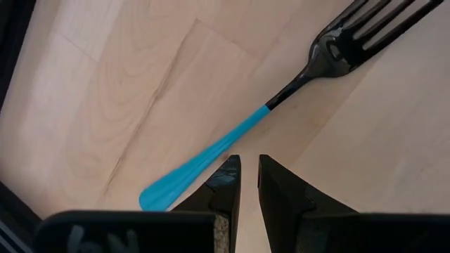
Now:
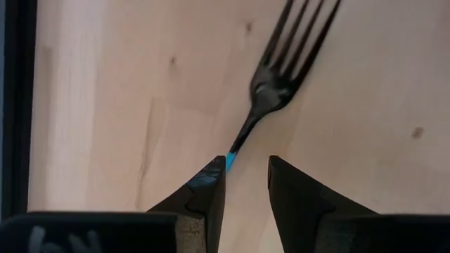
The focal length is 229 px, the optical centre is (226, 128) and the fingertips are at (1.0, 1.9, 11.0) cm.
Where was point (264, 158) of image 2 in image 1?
[296, 124]
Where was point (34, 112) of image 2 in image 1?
out of view
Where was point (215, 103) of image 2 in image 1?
[268, 47]
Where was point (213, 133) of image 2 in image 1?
[253, 79]
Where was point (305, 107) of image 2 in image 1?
[364, 82]
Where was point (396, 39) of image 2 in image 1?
out of view
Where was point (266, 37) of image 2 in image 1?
out of view
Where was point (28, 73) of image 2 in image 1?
out of view
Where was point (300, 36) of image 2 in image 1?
[400, 2]
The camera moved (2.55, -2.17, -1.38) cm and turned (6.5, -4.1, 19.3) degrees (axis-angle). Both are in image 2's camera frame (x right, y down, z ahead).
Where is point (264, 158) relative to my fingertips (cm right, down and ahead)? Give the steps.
In image 1: (296, 124)
Lens distortion: small
With the camera's turn undone = (296, 124) rotated by (-6.5, 4.1, -19.3) degrees = (313, 123)
Parallax in x = 313 − 264 = 49 px
Pixels from centre = 313 − 226 = 87 px
Depth = (focal length × move right − pixels from centre × move ahead) ÷ parallax = (229 × 2.55 − 87 × (-1.38)) ÷ 49 = (583.95 − (-120.06)) ÷ 49 = 704.01 ÷ 49 = 14.4 cm
Right of the camera = (x − centre x) × depth ÷ focal length = (264 − 226) × 14.4 ÷ 229 = 2.4 cm
Down from the camera = (y − centre y) × depth ÷ focal length = (158 − 128) × 14.4 ÷ 229 = 1.9 cm
Offset = (right, down, depth) − fingertips = (2.4, 1.9, 14.4) − (1.0, 1.9, 11.0) = (1.4, 0.0, 3.4) cm
Between the fingers? no
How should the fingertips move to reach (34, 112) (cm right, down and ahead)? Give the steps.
In image 1: out of view, so can't triangulate
Depth by eye ≈ 19.5 cm
Right of the camera ≈ -16.6 cm
Down from the camera ≈ -1.5 cm
Offset = (right, down, depth) − fingertips = (-16.6, -1.5, 19.5) − (1.0, 1.9, 11.0) = (-17.6, -3.4, 8.5) cm
Between the fingers? no
